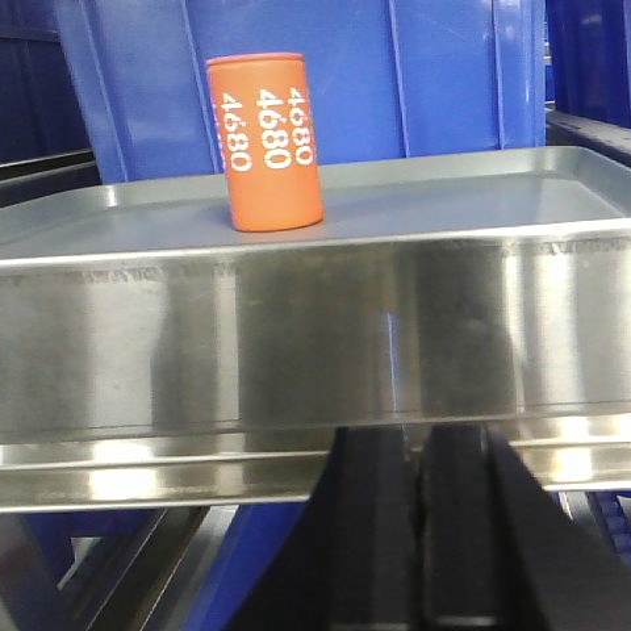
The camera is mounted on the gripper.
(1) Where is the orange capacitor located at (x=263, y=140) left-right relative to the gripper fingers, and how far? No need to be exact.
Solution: Left by 7 centimetres
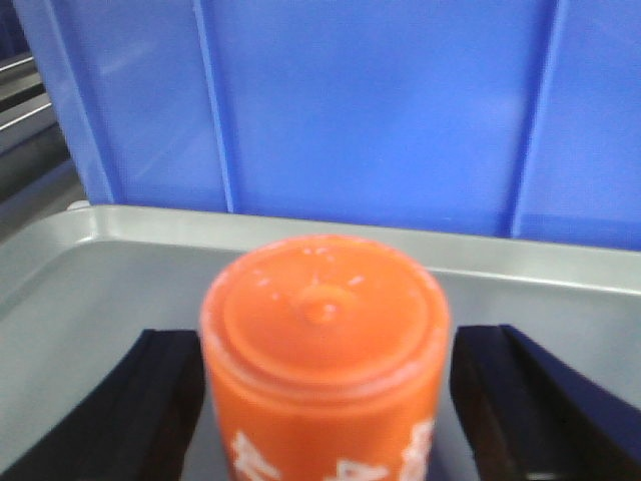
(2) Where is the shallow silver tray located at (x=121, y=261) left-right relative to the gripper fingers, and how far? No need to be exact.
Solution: Left by 10 centimetres
